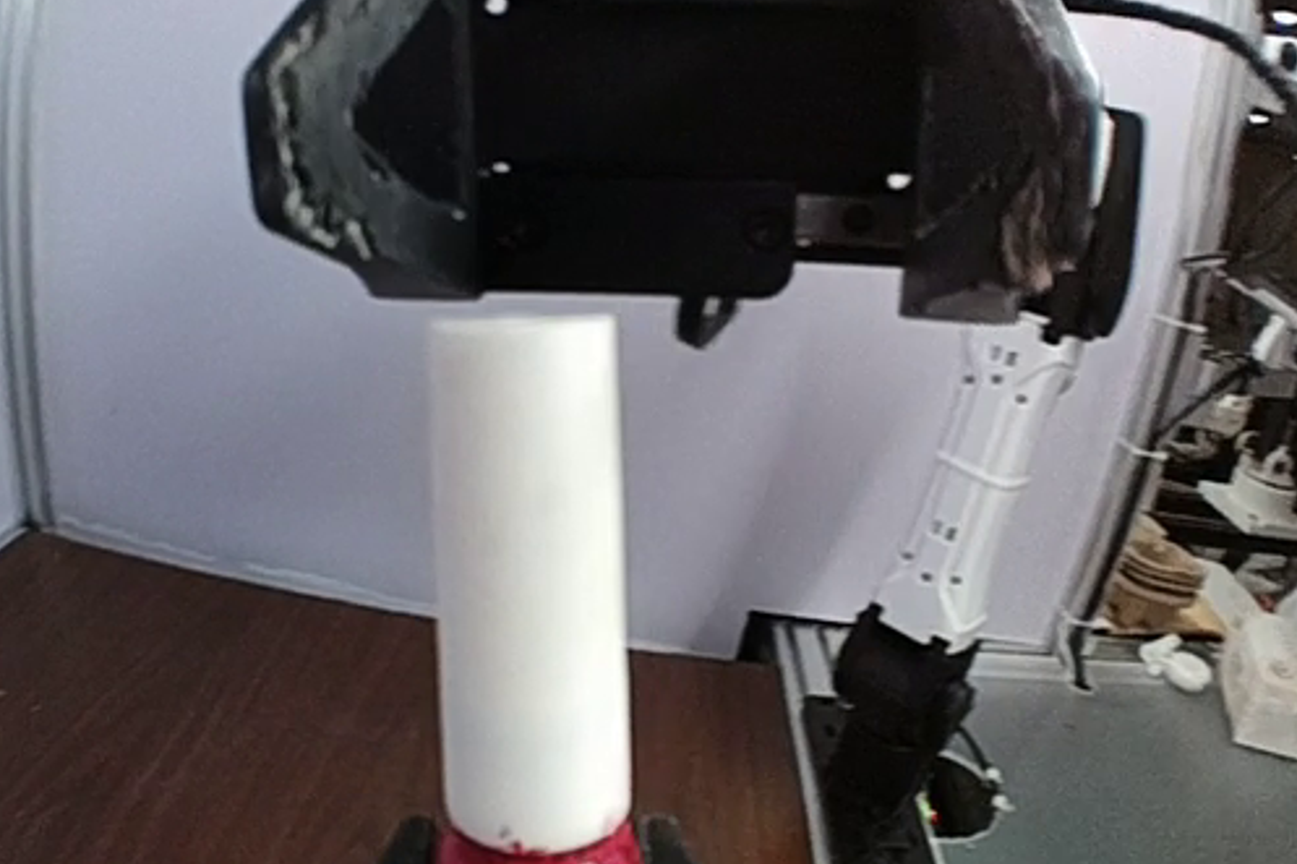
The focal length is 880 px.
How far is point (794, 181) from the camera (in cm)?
13.8
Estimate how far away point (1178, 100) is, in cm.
55.0
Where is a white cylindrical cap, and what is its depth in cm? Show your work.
Pixel: (523, 390)
Edge pixels: (438, 588), (621, 582)
Apparent span = √((621 − 438)² + (588 − 582)²) = 183 px
Actual span ≈ 1.4 cm
Distance = focal length × actual span ÷ apparent span = 880 × 1.4 ÷ 183 = 6.7 cm
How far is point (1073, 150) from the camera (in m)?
0.060
